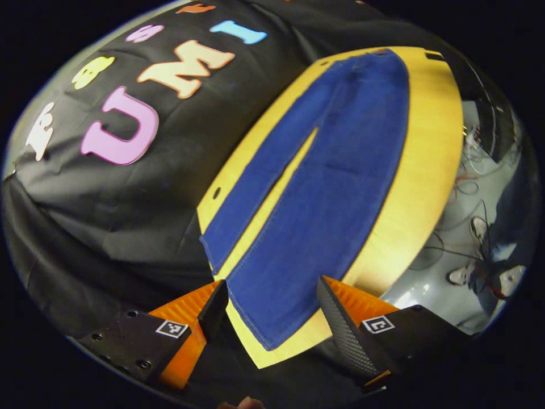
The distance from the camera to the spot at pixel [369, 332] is 2.2 in.
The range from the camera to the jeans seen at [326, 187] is 11.1 in.
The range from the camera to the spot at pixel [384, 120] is 9.1 in.
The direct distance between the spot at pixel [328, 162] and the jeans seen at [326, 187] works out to 2.2 in.
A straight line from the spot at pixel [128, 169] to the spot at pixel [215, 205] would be 16.9 in long.
